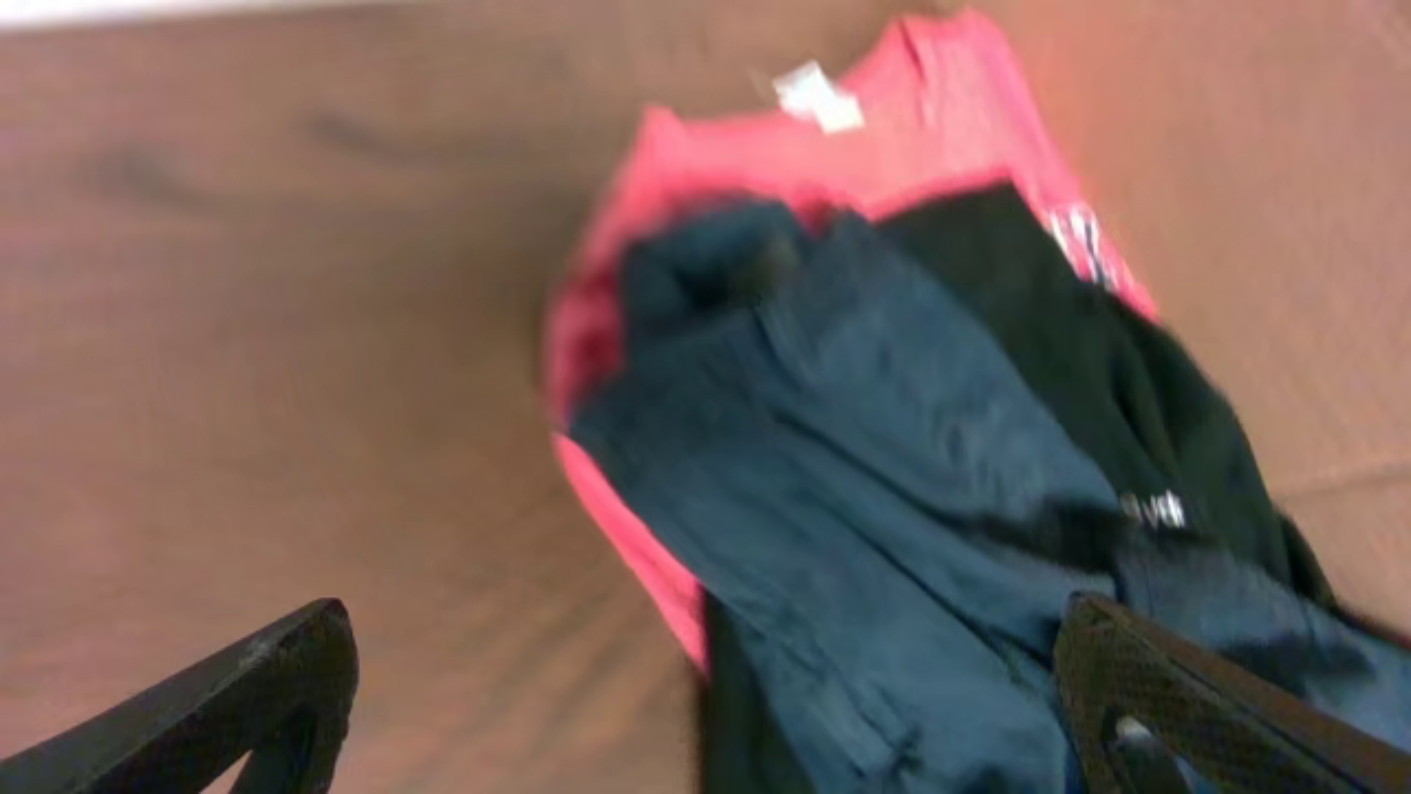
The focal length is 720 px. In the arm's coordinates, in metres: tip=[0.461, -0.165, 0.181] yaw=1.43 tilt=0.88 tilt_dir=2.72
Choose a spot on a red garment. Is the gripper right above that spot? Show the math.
Red garment: pixel (927, 100)
Where the gripper would land: (537, 683)
Gap right in the image ≈ 0.191 m
Gap up in the image ≈ 0.315 m
Image right, in the arm's axes = (cos(yaw), sin(yaw)) = (cos(1.43), sin(1.43)) = (0.140, 0.990)
Image up, in the arm's axes = (-sin(yaw), cos(yaw)) = (-0.990, 0.140)
Move = gap right × image right + gap up × image up = 0.191 × (0.140, 0.990) + 0.315 × (-0.990, 0.140) = (-0.285, 0.233) m
New position = tip + move = (0.461, -0.165) + (-0.285, 0.233) = (0.176, 0.068) m
Length of the move = √((-0.285)² + 0.233²) = 0.368 m
Lined up (within 0.02 m)? 0.368 ≥ 0.02, so no
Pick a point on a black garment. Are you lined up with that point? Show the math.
Black garment: pixel (1147, 420)
Where the gripper would land: (537, 683)
Gap right in the image ≈ 0.296 m
Gap up in the image ≈ 0.129 m
Image right, in the arm's axes = (cos(yaw), sin(yaw)) = (cos(1.43), sin(1.43)) = (0.140, 0.990)
Image up, in the arm's axes = (-sin(yaw), cos(yaw)) = (-0.990, 0.140)
Move = gap right × image right + gap up × image up = 0.296 × (0.140, 0.990) + 0.129 × (-0.990, 0.140) = (-0.086, 0.311) m
New position = tip + move = (0.461, -0.165) + (-0.086, 0.311) = (0.375, 0.146) m
Length of the move = √((-0.086)² + 0.311²) = 0.323 m
Lined up (within 0.02 m)? 0.323 ≥ 0.02, so no
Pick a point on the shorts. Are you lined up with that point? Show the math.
Shorts: pixel (882, 508)
Where the gripper would land: (537, 683)
Gap right in the image ≈ 0.126 m
Gap up in the image ≈ 0.066 m
Image right, in the arm's axes = (cos(yaw), sin(yaw)) = (cos(1.43), sin(1.43)) = (0.140, 0.990)
Image up, in the arm's axes = (-sin(yaw), cos(yaw)) = (-0.990, 0.140)
Move = gap right × image right + gap up × image up = 0.126 × (0.140, 0.990) + 0.066 × (-0.990, 0.140) = (-0.048, 0.134) m
New position = tip + move = (0.461, -0.165) + (-0.048, 0.134) = (0.413, -0.031) m
Length of the move = √((-0.048)² + 0.134²) = 0.142 m
Lined up (within 0.02 m)? 0.142 ≥ 0.02, so no
